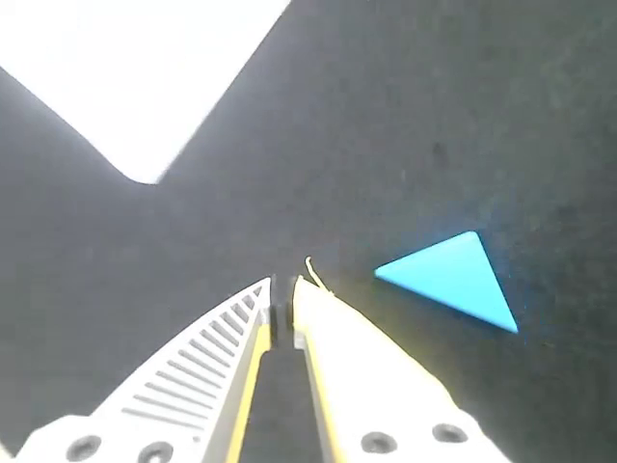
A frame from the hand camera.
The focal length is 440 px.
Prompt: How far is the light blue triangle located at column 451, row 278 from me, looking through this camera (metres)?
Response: 0.153

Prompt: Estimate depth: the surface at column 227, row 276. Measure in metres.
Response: 0.165

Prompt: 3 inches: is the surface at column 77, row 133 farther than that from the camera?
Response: yep

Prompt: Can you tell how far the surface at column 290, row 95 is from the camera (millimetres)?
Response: 155

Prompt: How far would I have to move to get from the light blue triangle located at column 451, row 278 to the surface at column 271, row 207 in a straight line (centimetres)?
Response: 6.8

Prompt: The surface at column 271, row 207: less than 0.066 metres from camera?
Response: nope

